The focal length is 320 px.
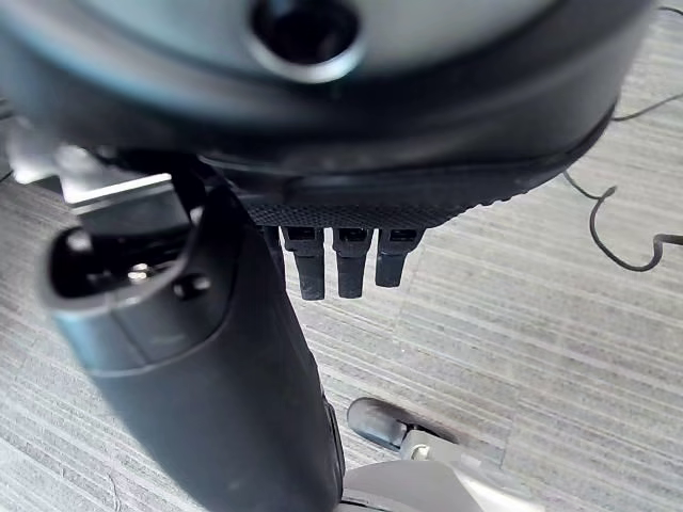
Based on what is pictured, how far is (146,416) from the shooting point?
61 millimetres

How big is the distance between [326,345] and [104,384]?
589 millimetres

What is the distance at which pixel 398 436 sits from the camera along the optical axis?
0.54m

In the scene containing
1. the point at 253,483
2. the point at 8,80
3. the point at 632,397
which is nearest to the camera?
the point at 8,80

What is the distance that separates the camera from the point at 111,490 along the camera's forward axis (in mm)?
643

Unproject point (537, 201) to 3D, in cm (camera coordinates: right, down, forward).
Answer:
(40.3, -14.0, 66.0)

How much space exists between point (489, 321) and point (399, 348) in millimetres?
174

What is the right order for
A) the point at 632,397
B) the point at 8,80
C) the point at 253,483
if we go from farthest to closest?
the point at 632,397 > the point at 253,483 > the point at 8,80

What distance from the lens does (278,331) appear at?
6.7cm

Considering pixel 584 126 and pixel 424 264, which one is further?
pixel 424 264

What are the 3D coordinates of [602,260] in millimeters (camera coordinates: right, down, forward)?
(496, -16, 609)

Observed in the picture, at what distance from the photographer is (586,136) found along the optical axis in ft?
0.22

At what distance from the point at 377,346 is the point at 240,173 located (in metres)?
0.59

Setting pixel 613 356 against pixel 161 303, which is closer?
pixel 161 303

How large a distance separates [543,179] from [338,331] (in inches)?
22.90

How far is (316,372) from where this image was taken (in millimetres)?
85

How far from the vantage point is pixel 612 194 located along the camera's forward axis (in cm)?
64.8

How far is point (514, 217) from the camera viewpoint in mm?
655

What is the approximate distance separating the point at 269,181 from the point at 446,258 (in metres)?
0.62

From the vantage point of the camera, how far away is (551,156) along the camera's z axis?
68mm

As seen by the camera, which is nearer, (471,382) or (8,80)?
(8,80)

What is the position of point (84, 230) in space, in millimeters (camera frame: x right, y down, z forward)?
(-42, -6, 53)

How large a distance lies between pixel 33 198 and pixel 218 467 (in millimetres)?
1270
